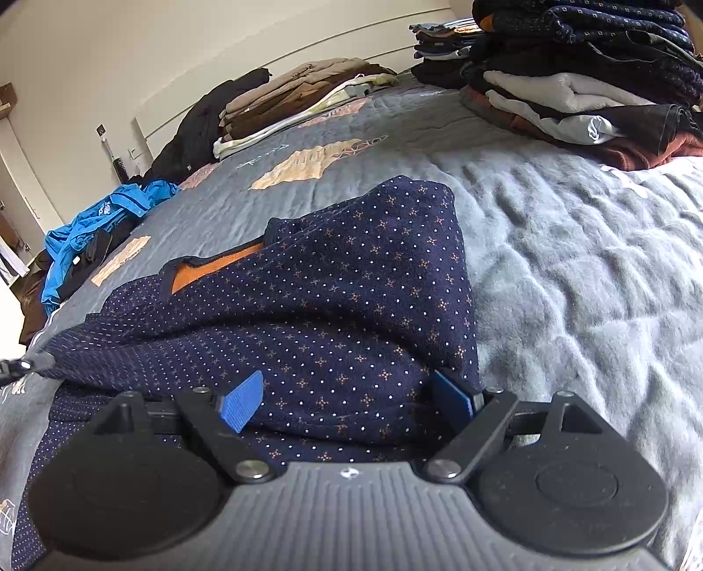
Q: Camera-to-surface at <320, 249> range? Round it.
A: 0.20 m
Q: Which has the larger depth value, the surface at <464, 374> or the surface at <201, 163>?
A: the surface at <201, 163>
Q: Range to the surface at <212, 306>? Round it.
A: 0.23 m
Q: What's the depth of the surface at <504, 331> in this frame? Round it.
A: 0.15 m
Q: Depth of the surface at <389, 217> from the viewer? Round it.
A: 0.19 m
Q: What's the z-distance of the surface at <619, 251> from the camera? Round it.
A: 0.15 m
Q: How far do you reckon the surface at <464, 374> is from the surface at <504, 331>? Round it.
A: 0.04 m
